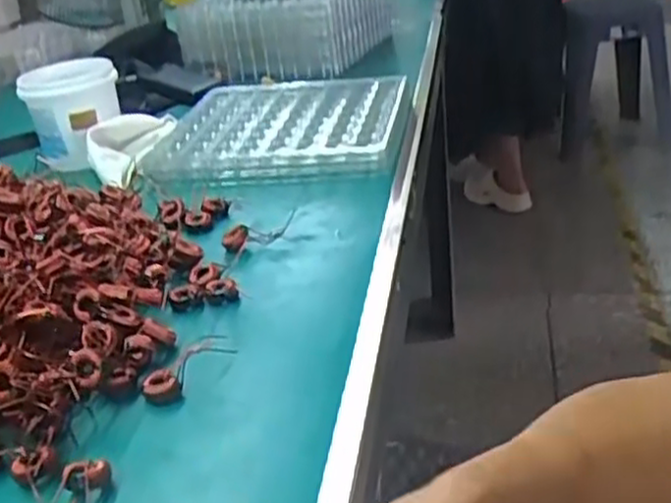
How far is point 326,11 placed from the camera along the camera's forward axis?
3.635 feet

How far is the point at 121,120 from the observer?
3.069 ft

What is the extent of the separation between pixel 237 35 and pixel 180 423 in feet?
2.625

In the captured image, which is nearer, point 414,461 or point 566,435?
point 566,435

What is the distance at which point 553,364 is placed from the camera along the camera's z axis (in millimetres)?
1692

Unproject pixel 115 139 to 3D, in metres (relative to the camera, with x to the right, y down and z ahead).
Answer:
(-0.271, -0.138, 0.938)

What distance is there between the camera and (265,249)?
70.5cm

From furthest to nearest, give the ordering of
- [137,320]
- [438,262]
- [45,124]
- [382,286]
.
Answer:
[438,262] > [45,124] > [382,286] > [137,320]

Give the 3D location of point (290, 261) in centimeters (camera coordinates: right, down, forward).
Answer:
(-4.1, 0.9, 69.1)

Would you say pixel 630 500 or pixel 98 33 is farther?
pixel 98 33

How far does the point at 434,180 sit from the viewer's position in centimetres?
142.8

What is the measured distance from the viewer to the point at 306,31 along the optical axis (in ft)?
3.612

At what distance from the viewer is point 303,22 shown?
1094mm

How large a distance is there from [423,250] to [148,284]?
38.10 inches

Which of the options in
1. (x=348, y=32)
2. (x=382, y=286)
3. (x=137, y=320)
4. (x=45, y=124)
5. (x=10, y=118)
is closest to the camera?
(x=137, y=320)

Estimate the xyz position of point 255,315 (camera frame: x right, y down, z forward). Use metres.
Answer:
(-0.063, 0.051, 0.612)

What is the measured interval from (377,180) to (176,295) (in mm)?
278

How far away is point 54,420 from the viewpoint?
477 millimetres

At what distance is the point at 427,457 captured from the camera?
125.6cm

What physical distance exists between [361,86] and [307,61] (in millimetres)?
156

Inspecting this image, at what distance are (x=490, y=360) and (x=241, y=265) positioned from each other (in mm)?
1072

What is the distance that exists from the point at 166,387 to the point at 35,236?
0.669ft

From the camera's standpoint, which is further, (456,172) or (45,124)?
(456,172)
